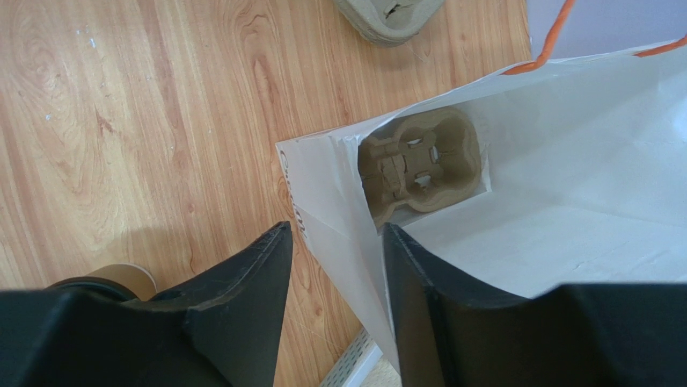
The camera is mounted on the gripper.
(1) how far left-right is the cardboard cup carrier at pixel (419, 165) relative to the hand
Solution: 9.5 cm right
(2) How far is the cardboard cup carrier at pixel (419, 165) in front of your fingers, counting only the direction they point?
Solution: 20.0 cm
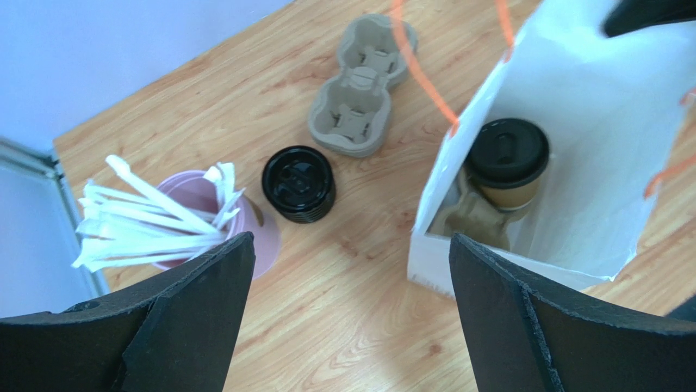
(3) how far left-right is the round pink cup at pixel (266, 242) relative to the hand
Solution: 10.9 cm left
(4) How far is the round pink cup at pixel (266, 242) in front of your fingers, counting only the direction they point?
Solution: 15.9 cm
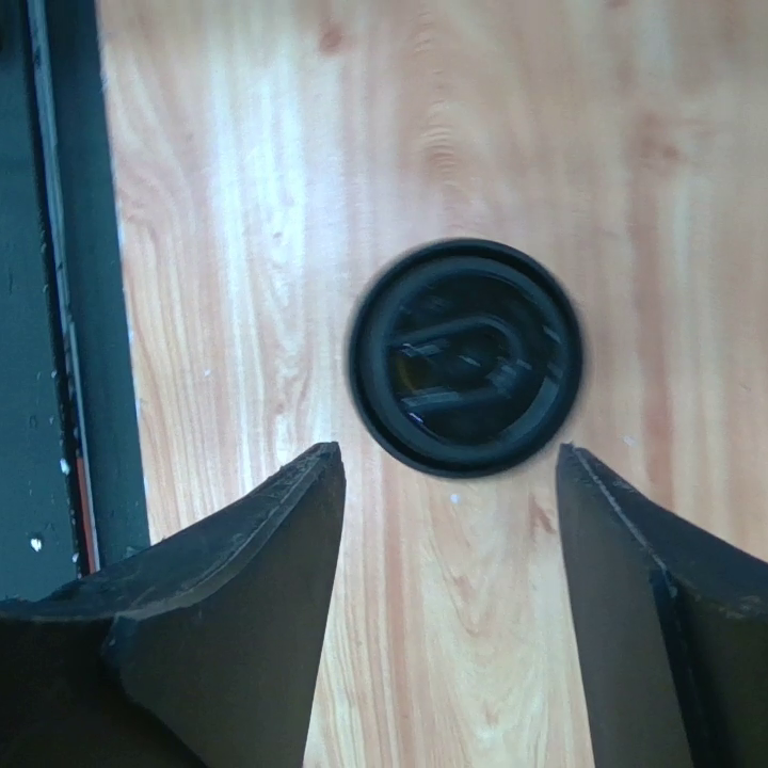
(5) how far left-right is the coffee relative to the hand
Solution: 0.6 cm right
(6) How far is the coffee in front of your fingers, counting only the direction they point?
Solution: 7.8 cm
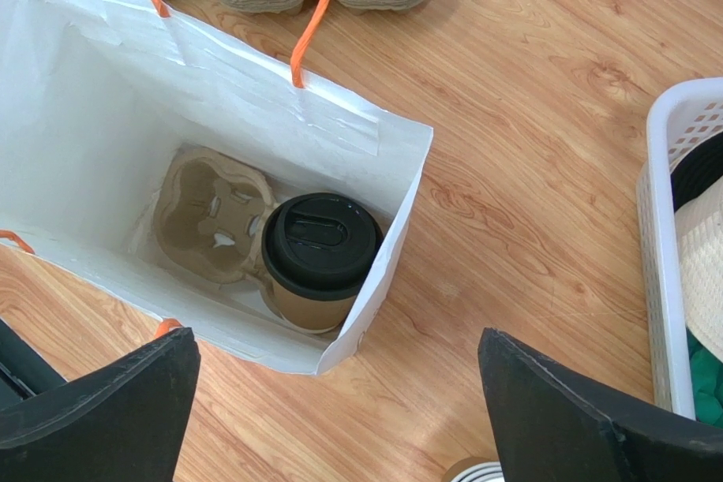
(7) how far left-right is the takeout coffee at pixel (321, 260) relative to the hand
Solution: 1.2 cm left
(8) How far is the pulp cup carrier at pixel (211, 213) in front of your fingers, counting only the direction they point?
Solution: 27.5 cm
